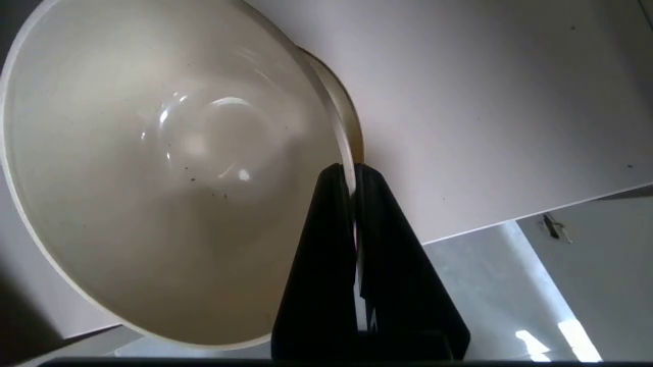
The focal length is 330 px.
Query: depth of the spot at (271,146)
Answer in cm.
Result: Depth: 17.8 centimetres.
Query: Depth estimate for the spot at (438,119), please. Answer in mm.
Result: It's roughly 173 millimetres from the lens.
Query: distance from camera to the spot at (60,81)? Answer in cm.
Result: Around 14.9 centimetres.
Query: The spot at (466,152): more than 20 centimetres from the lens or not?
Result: No
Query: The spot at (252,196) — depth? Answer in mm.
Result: Approximately 185 millimetres.
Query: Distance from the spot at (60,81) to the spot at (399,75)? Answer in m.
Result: Close to 0.165 metres.
